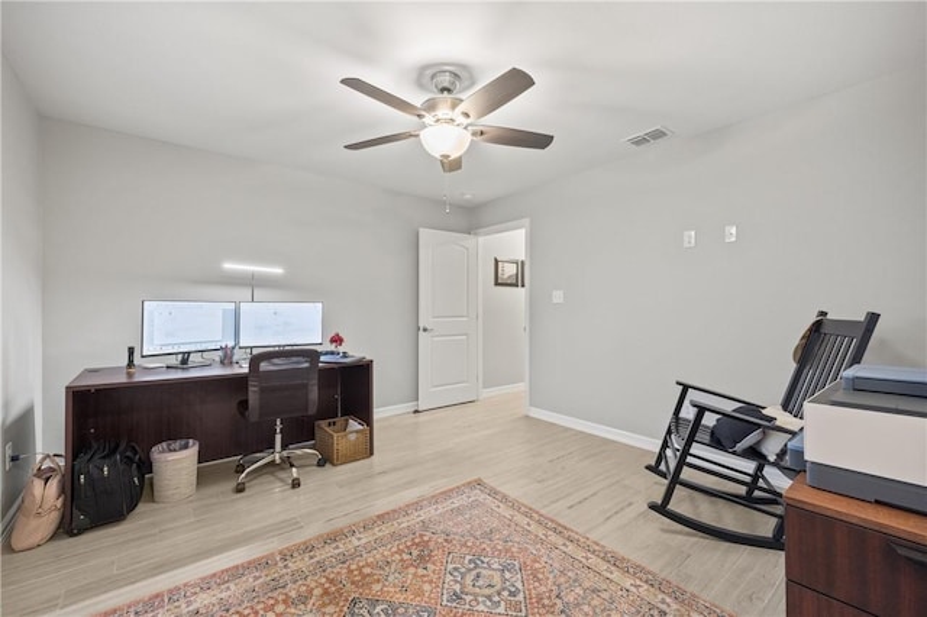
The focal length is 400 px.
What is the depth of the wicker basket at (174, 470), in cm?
237.1
